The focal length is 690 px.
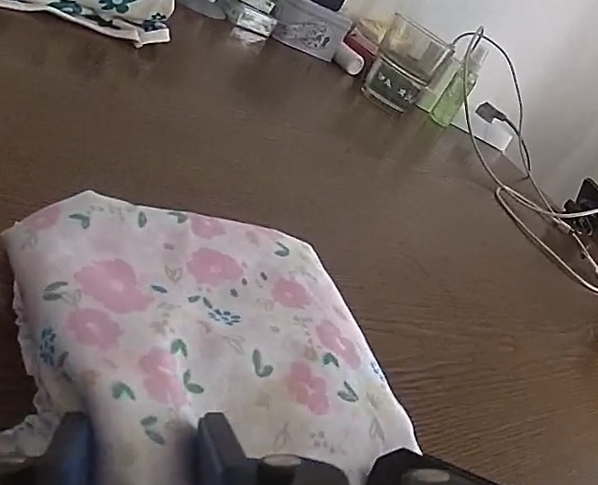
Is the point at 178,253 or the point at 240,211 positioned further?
the point at 240,211

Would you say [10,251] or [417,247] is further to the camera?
[417,247]

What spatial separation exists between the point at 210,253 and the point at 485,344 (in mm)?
256

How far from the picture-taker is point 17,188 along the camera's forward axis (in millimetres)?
276

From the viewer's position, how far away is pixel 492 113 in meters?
1.042

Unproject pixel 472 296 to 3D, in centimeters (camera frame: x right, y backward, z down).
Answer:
(12.4, -47.1, 3.7)

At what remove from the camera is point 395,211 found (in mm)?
522

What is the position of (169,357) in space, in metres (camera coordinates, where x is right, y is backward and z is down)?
(-0.033, -0.173, 0.030)

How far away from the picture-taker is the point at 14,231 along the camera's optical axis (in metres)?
0.198

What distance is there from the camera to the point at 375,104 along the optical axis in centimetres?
80.4

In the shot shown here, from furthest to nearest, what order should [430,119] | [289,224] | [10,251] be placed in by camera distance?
1. [430,119]
2. [289,224]
3. [10,251]

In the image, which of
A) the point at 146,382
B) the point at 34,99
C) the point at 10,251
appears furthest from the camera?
the point at 34,99

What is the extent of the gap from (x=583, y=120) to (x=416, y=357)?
125.7 centimetres

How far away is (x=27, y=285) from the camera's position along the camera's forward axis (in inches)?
7.06

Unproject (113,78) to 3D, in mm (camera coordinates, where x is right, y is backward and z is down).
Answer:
(-121, -434, -111)

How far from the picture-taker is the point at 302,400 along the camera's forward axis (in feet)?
0.619

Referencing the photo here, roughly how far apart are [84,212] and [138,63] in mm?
316

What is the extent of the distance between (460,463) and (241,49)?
0.503 metres

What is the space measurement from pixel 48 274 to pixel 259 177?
259 mm

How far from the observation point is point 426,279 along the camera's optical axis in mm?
448

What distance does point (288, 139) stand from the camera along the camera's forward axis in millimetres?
521

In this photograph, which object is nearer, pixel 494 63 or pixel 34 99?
pixel 34 99

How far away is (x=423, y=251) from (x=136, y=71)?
242 millimetres
